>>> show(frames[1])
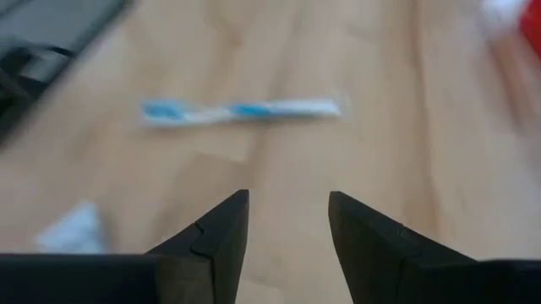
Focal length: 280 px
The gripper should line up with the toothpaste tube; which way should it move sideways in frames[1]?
Left.
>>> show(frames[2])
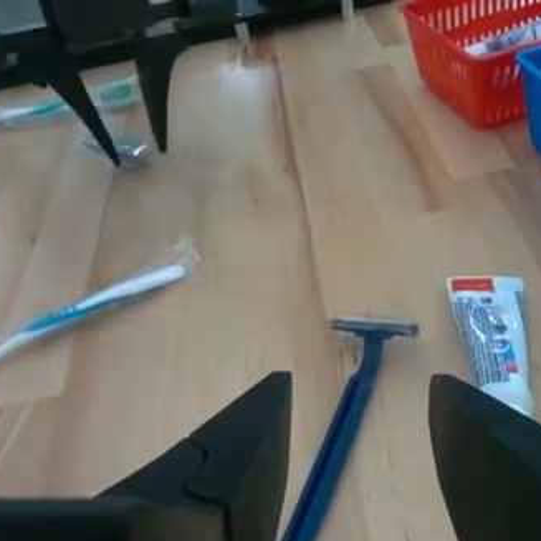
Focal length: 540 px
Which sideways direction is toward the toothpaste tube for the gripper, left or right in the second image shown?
Right.
